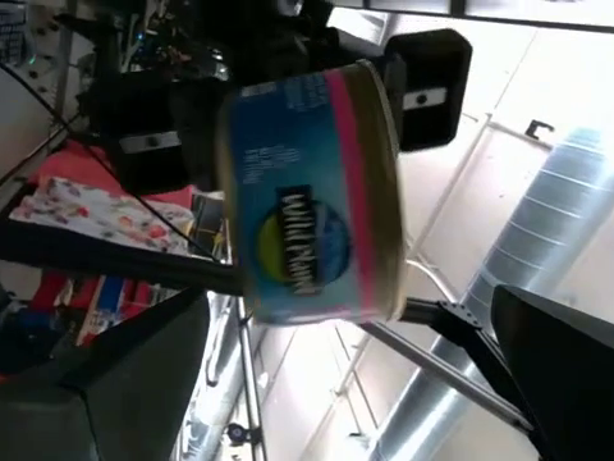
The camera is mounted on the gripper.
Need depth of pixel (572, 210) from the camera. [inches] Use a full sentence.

The camera sees pixel (572, 210) at a depth of 67 inches.

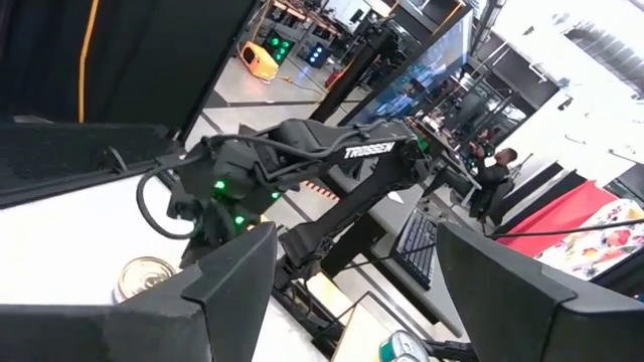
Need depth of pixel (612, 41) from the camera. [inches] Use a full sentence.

The camera sees pixel (612, 41) at a depth of 129 inches.

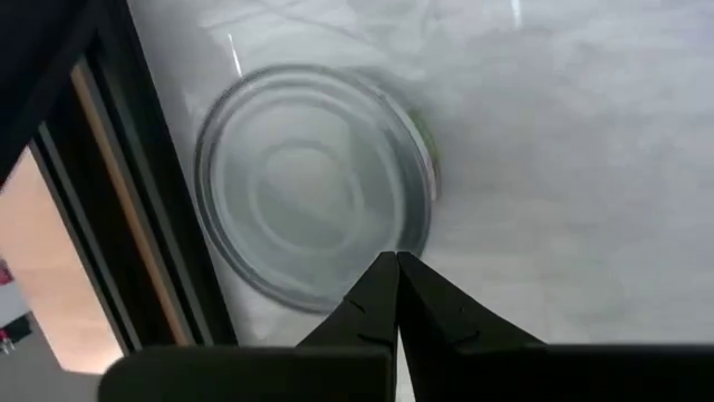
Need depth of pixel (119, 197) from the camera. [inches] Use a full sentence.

The camera sees pixel (119, 197) at a depth of 7 inches.

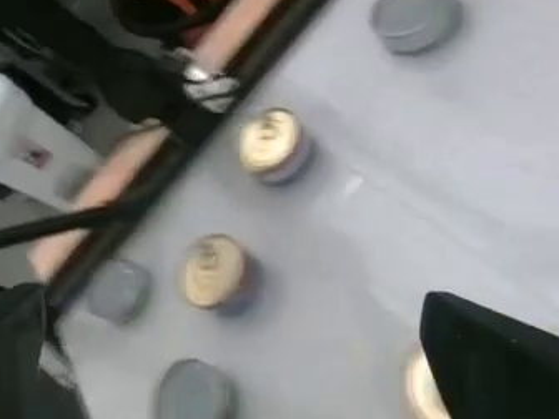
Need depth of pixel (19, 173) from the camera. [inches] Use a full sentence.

The camera sees pixel (19, 173) at a depth of 92 inches.

